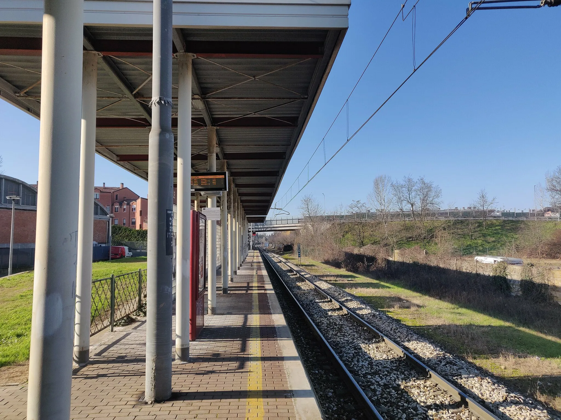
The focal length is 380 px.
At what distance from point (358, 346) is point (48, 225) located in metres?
7.63

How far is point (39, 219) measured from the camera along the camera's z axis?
2748mm

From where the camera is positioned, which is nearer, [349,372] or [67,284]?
[67,284]

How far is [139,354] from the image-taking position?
6688 millimetres

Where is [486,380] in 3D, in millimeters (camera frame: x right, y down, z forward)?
(3520, 2924, 6477)

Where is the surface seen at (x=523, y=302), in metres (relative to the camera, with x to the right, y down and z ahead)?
(9.27, 3.55, 14.44)

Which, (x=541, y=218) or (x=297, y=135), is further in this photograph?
(x=541, y=218)

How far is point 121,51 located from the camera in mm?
6699

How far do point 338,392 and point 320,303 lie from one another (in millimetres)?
8979

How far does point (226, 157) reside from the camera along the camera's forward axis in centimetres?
1570

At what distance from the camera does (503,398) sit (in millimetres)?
5777

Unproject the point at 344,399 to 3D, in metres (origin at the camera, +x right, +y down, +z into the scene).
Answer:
(0.98, 2.93, 5.84)

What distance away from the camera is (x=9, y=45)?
21.4 feet

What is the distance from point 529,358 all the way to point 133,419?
26.8 feet

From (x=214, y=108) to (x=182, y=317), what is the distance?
591cm

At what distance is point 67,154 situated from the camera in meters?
2.89

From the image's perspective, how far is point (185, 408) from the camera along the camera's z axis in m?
4.51

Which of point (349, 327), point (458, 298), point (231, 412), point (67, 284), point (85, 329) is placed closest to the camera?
point (67, 284)

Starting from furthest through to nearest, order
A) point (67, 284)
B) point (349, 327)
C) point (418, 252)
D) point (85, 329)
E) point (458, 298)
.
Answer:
1. point (418, 252)
2. point (458, 298)
3. point (349, 327)
4. point (85, 329)
5. point (67, 284)

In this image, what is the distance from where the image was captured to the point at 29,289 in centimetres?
1706

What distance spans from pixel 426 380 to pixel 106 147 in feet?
39.8

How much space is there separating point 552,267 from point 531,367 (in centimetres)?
1710

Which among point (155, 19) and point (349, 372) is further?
point (349, 372)
